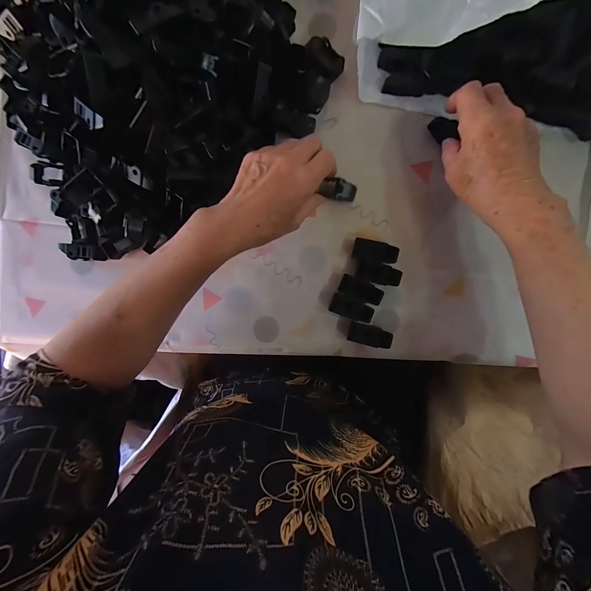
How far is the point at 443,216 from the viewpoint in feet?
1.038

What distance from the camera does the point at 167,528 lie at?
0.179 metres

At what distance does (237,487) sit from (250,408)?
0.329 feet

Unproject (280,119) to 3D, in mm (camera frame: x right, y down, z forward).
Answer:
(-17, -201, 313)

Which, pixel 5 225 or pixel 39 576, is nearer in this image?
pixel 39 576

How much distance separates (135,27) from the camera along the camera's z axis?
0.808 feet

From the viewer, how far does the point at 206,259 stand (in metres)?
0.253

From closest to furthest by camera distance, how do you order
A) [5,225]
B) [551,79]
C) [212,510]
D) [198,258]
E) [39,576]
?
[39,576] < [212,510] < [198,258] < [551,79] < [5,225]

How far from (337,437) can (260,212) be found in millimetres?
252

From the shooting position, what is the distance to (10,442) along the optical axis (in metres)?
0.183

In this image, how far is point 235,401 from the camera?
32.6 centimetres

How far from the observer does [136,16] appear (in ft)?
0.807

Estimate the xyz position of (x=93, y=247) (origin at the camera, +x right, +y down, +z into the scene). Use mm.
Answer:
(-242, -58, 328)

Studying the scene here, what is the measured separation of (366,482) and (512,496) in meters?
0.188

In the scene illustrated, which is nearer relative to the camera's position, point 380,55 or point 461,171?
point 461,171

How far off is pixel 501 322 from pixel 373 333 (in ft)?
0.498

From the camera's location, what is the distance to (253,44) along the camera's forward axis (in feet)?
0.883

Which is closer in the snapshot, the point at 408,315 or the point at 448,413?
the point at 408,315

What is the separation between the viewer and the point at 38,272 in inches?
14.14

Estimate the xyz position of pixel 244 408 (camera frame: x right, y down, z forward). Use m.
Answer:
(-0.059, 0.129, 0.314)

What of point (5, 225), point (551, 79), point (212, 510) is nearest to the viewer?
point (212, 510)

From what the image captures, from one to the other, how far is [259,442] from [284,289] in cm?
16.8

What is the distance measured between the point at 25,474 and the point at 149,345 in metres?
0.122
